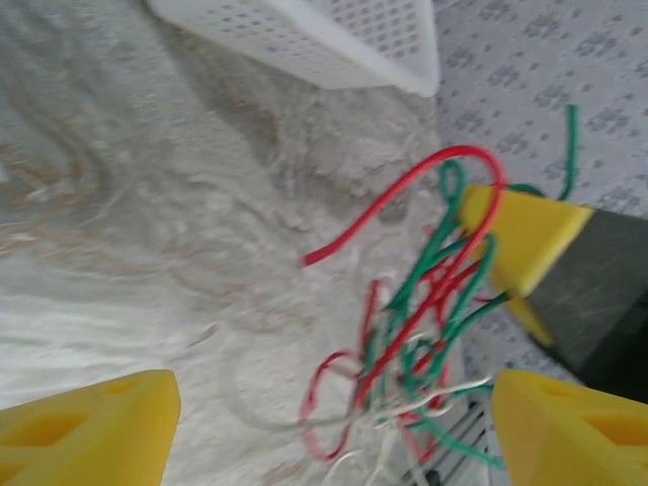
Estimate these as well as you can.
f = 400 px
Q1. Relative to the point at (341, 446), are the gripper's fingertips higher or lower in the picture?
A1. Higher.

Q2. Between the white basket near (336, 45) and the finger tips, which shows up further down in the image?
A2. The finger tips.

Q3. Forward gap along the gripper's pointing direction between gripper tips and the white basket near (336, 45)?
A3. 19.0 cm.

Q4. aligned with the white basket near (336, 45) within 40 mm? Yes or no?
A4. no

